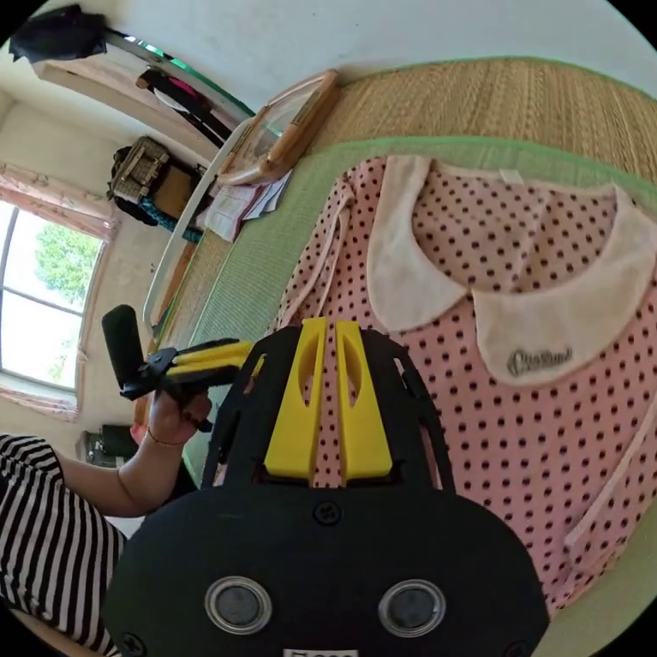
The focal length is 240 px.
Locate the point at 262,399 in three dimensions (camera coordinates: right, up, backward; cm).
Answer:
(-2.2, -2.4, -7.6)

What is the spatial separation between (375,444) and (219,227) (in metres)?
0.68

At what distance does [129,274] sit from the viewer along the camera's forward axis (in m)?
2.07

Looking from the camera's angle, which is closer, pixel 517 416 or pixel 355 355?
pixel 355 355

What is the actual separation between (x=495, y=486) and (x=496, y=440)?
3.9cm

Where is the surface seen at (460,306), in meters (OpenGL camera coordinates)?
(0.115, 0.019, -0.190)

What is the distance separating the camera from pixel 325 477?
0.769ft

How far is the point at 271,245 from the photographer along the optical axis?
406 mm

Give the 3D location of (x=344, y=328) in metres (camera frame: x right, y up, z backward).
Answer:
(0.007, 0.000, -0.110)

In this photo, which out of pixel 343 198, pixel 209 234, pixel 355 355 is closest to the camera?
pixel 355 355

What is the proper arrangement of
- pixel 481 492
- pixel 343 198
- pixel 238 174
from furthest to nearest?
pixel 238 174
pixel 343 198
pixel 481 492

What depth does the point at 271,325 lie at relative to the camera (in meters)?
0.35

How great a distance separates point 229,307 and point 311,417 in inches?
16.80

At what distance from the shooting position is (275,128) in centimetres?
47.8

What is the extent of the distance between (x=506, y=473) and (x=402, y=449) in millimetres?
158

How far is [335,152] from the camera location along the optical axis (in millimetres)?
362

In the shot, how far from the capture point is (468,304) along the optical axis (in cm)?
18.5

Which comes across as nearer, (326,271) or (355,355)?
(355,355)

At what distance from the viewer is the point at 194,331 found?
54.4cm

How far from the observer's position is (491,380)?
16.2 cm

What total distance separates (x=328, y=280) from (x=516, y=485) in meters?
0.29

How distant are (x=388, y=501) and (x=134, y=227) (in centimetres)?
293.8

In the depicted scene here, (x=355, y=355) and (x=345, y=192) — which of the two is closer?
(x=355, y=355)
